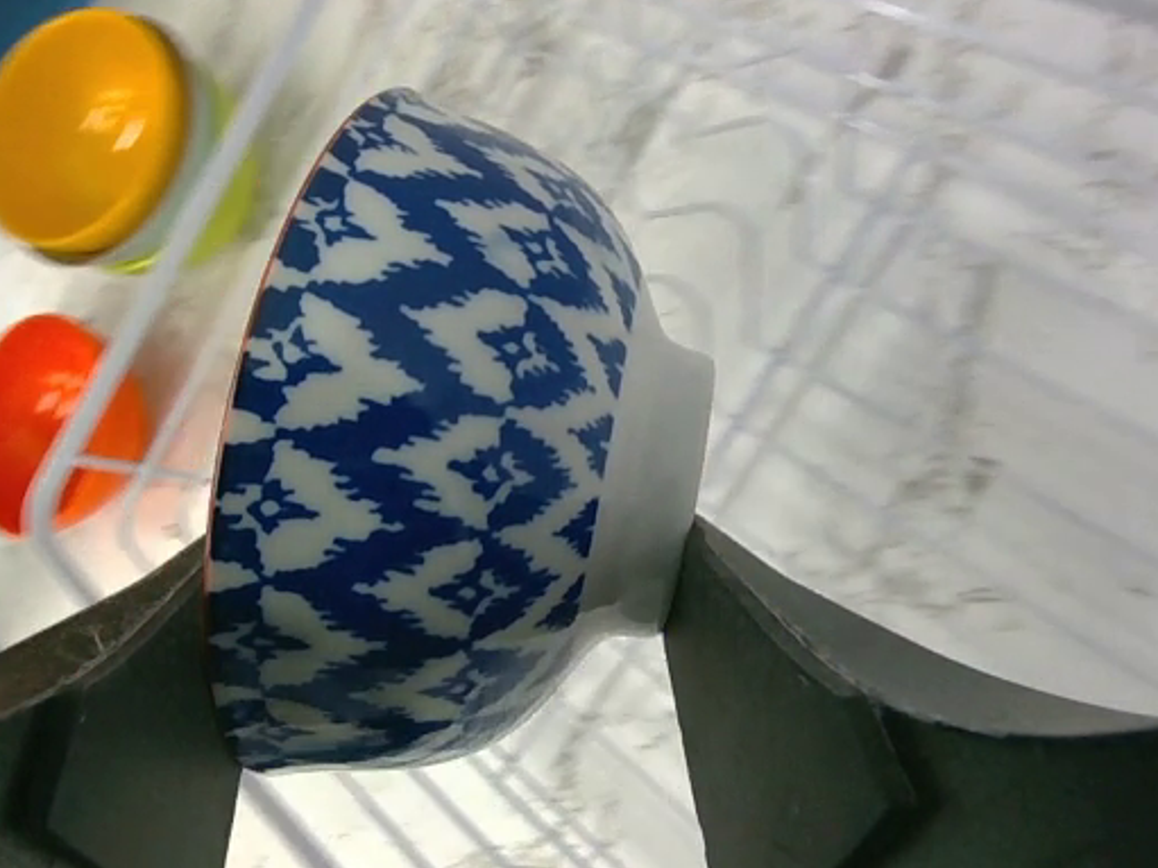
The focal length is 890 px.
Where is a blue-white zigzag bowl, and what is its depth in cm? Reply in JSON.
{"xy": [465, 434], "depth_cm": 10.4}
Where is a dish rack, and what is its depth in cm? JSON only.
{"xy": [889, 146], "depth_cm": 32.2}
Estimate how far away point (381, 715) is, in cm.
11.1
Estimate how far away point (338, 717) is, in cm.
11.0
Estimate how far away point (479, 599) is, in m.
0.107
